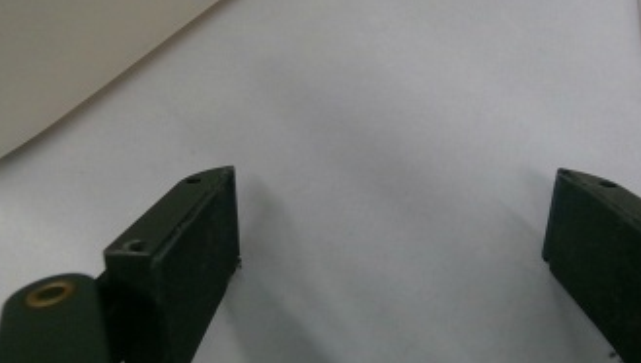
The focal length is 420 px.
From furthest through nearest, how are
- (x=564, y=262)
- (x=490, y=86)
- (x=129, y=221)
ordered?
(x=490, y=86), (x=129, y=221), (x=564, y=262)

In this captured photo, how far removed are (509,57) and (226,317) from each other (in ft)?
0.365

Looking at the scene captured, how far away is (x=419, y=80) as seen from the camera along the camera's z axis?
128mm

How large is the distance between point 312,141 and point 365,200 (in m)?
0.024

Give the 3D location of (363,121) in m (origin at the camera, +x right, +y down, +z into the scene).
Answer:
(0.013, -0.018, 0.124)

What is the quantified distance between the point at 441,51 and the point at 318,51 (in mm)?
40

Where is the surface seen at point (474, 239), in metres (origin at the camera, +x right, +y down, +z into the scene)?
(0.039, 0.015, 0.106)

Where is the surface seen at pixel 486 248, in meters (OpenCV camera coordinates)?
(0.042, 0.017, 0.105)

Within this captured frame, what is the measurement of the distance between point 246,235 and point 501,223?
6.7 centimetres

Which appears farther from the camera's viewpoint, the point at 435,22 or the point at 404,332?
the point at 435,22

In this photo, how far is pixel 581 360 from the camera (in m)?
0.086

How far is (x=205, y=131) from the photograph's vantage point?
12.9 cm

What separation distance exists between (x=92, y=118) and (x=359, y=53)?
0.284ft

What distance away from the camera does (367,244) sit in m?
0.109

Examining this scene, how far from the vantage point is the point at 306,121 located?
0.126 m

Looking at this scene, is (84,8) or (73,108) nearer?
(84,8)

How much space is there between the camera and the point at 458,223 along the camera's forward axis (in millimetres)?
108

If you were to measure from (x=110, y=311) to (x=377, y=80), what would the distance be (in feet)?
0.314

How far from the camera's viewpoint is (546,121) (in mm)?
118

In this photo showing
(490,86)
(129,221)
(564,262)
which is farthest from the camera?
(490,86)

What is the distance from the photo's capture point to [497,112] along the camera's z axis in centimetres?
12.1

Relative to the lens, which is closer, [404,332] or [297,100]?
[404,332]

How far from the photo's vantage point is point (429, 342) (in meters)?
0.097
